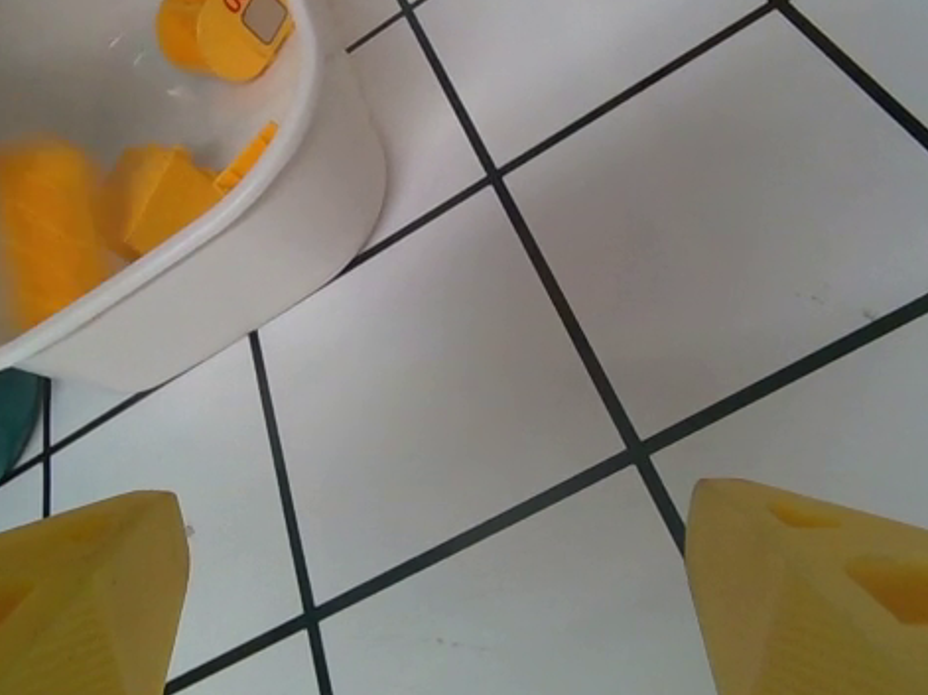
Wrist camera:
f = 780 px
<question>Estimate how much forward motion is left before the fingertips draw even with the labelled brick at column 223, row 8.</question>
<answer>Approx. 24.9 cm.</answer>
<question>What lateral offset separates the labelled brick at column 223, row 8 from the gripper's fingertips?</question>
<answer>7.9 cm to the left.</answer>
